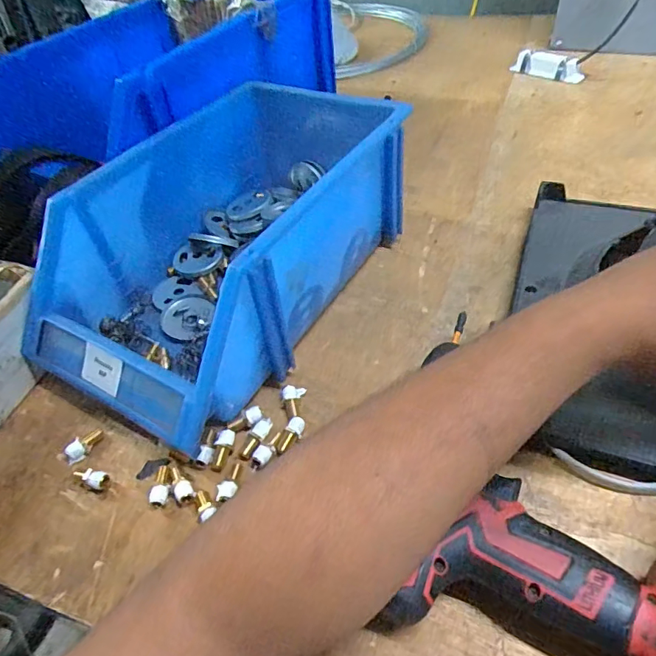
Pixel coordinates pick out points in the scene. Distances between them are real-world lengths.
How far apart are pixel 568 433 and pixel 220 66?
481mm

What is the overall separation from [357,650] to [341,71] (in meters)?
0.842

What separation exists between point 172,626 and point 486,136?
0.658 metres

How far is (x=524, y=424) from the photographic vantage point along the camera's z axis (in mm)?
229

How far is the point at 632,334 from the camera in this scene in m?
0.228

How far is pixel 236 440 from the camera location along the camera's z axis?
1.150 ft

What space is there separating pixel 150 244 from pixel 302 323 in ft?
0.554

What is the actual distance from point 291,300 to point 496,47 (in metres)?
0.767

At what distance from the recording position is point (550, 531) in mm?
255

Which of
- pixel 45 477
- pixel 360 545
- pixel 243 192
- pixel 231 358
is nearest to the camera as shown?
pixel 360 545

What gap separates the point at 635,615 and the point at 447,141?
0.580m

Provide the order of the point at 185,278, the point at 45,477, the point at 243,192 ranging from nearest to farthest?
1. the point at 45,477
2. the point at 185,278
3. the point at 243,192

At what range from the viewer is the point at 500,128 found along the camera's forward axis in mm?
662

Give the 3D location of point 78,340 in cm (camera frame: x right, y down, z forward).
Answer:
(-18.6, 0.9, 35.7)

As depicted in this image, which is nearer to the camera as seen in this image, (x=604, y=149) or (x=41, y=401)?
(x=41, y=401)

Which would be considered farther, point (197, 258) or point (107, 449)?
point (197, 258)

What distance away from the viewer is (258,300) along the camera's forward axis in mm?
321

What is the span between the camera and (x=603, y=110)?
674mm

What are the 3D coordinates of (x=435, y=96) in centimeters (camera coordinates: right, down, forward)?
(17.1, -36.8, 75.9)

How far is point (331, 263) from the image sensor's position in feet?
1.331

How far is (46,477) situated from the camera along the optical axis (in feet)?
1.158

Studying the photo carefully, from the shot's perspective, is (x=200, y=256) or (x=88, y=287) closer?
(x=88, y=287)

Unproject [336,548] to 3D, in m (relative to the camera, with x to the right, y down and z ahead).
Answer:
(0.004, 0.095, 0.206)
